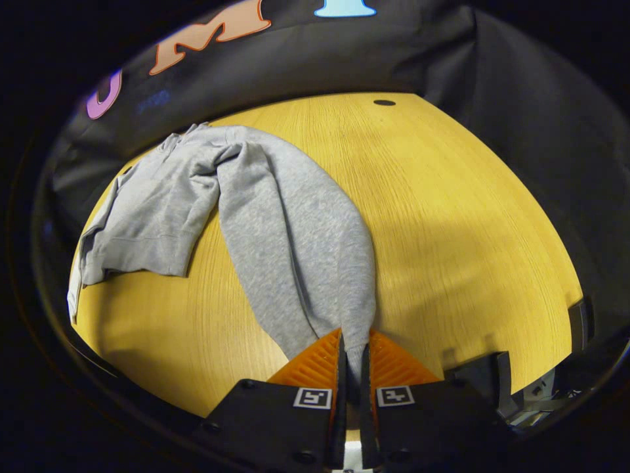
Depth estimate for pixel [359, 148], please. (in mm) Answer: 290 mm
Would pixel [244, 381] be more than 30 mm from the camera in this shot? (Y/N) Answer: Y
From where this photo was taken, how far away is pixel [420, 349], in mm? Answer: 130 mm
